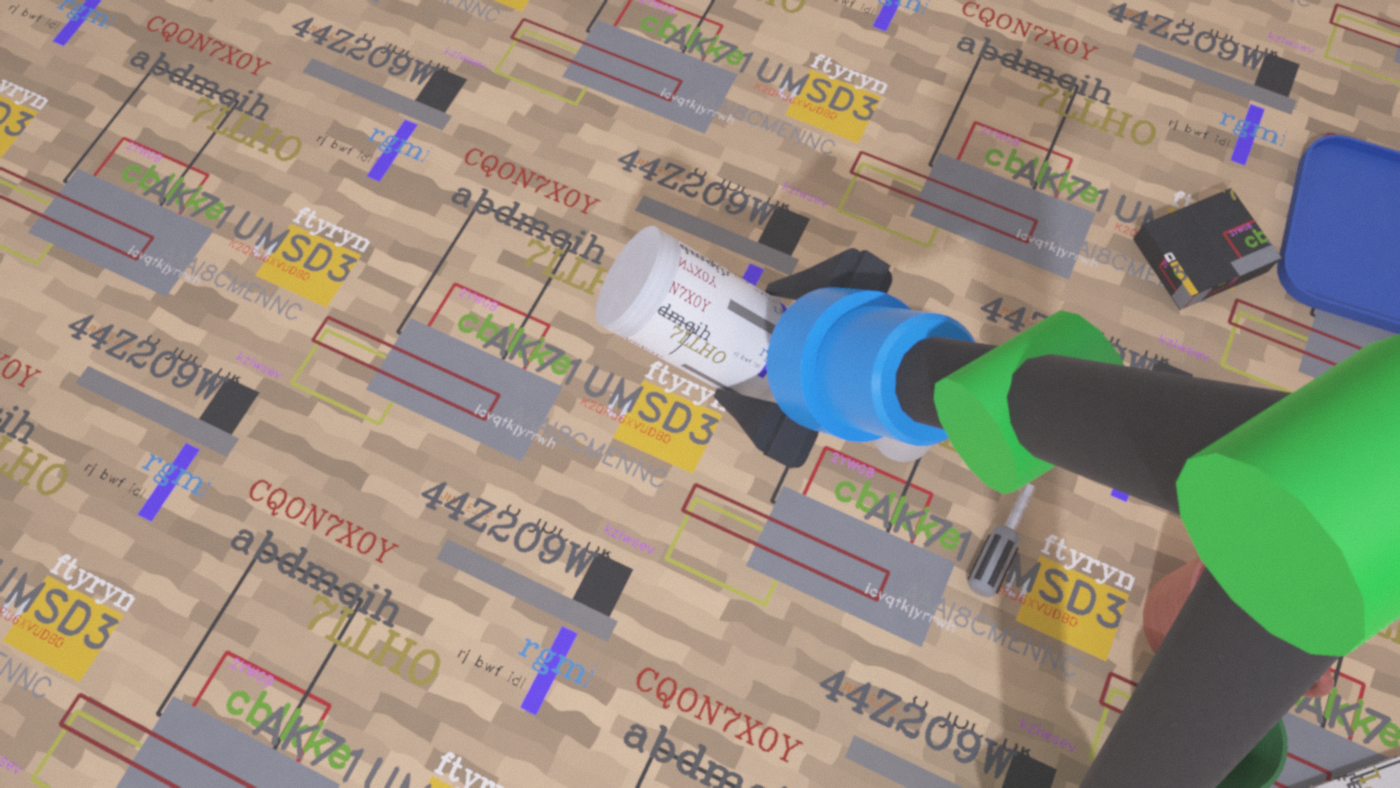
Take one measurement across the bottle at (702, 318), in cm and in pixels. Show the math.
Physical size ≈ 6.5 cm
Endpoints: (676, 366), (728, 271)
Size in the image = √((728 − 676)² + (366 − 271)²) = 108 px
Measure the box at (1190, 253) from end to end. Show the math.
Physical size ≈ 9.4 cm
Endpoints: (1153, 270), (1258, 225)
Size in the image = √((1258 − 1153)² + (270 − 225)²) = 114 px
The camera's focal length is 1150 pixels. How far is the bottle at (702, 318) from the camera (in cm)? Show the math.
Distance = focal length × physical size / size in the image = 1150 × 6.5 / 108 = 69.2 cm
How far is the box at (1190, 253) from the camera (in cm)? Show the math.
Distance = focal length × physical size / size in the image = 1150 × 9.4 / 114 = 94.8 cm
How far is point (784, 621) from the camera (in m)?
0.860
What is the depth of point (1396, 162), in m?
1.002
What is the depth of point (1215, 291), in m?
0.948
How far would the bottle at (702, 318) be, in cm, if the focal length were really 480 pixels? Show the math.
Distance = focal length × physical size / size in the image = 480 × 6.5 / 108 = 28.9 cm
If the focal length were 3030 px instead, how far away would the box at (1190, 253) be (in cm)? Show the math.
Distance = focal length × physical size / size in the image = 3030 × 9.4 / 114 = 249.8 cm
